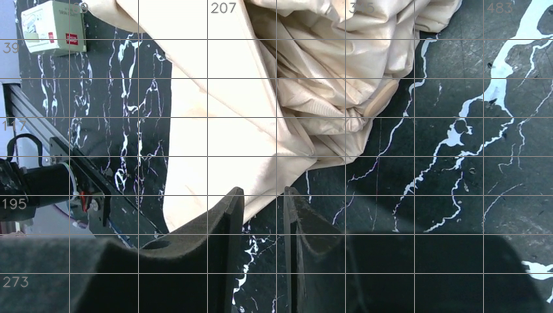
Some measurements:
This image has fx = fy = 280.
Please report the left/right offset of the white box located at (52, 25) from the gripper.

left by 10.5 inches

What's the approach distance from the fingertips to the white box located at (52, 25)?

10.6 inches

